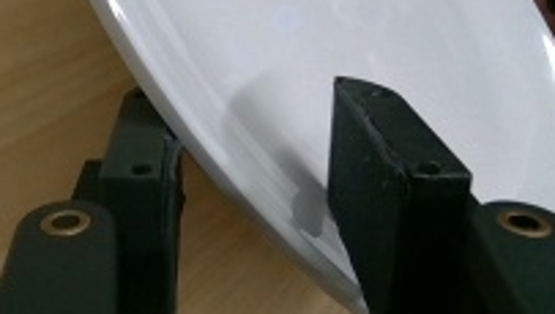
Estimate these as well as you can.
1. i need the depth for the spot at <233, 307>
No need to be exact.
17 centimeters
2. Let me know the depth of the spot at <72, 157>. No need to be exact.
15 centimeters
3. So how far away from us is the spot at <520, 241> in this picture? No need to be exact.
7 centimeters
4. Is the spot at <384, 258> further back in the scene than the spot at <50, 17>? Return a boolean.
False
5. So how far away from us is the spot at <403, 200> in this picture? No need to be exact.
8 centimeters
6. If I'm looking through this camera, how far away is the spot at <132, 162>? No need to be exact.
8 centimeters
